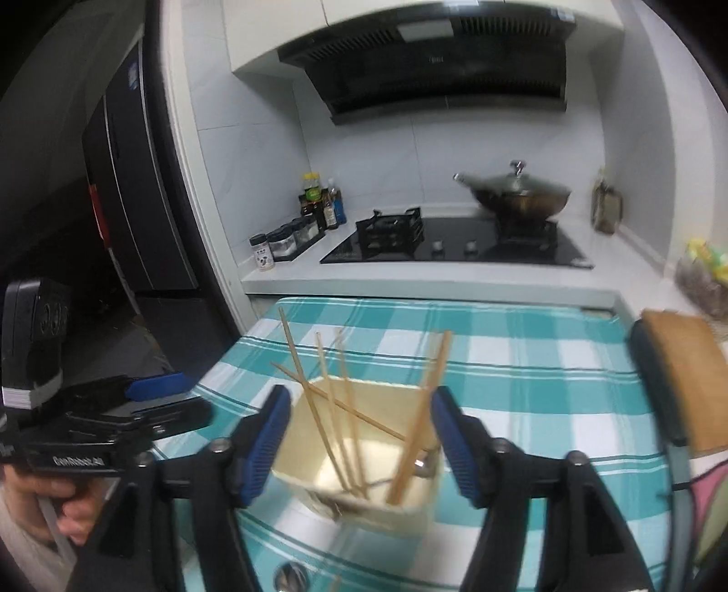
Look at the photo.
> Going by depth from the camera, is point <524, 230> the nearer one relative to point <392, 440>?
No
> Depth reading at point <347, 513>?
207 mm
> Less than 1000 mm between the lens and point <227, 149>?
Yes
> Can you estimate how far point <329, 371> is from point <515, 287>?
412 mm
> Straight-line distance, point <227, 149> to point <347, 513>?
937 mm
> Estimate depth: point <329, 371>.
489 mm
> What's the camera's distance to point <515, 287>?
516 mm
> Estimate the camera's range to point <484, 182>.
515 mm
